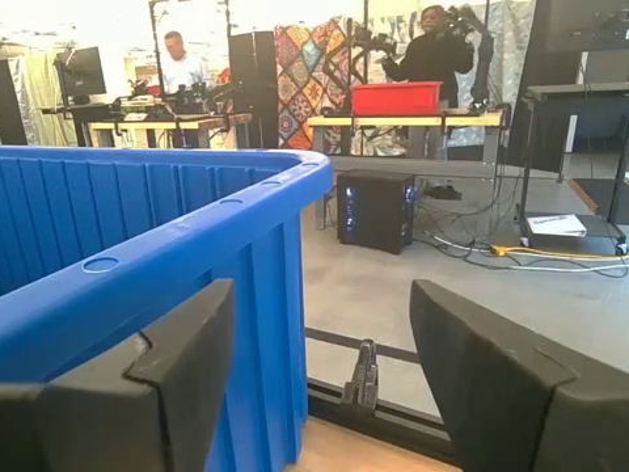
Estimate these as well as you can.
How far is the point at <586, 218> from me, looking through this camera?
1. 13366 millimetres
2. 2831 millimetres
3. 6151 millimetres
2

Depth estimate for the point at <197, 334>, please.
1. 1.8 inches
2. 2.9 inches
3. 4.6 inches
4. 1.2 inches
2

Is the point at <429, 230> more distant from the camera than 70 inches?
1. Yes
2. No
1

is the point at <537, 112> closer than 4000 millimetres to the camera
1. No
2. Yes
2

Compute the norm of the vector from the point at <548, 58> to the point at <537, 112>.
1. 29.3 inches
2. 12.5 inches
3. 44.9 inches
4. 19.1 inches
2

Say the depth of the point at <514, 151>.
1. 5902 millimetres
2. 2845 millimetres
2

